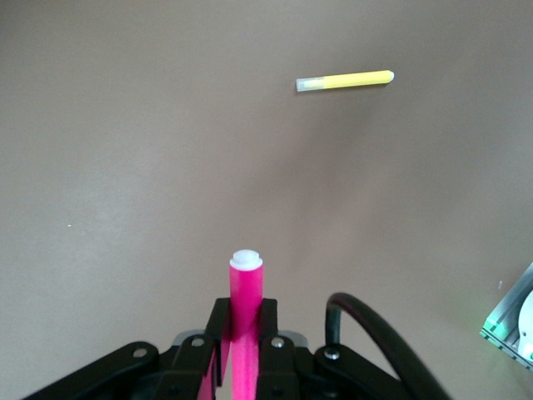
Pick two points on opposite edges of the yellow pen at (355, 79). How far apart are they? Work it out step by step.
Actual size ≈ 13.3 cm
Opposite edges: (297, 85), (394, 76)
Size in the image = √((394 - 297)² + (85 - 76)²) = 97 px
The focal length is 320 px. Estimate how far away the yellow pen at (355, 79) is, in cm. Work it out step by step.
Depth = focal length × actual size / size in the image = 320 × 13.3 / 97 = 43.9 cm
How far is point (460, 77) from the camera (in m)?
0.452
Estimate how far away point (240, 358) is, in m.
0.151
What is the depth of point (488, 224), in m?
0.505
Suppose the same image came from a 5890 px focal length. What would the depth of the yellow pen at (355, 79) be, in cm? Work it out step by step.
Depth = focal length × actual size / size in the image = 5890 × 13.3 / 97 = 807.6 cm
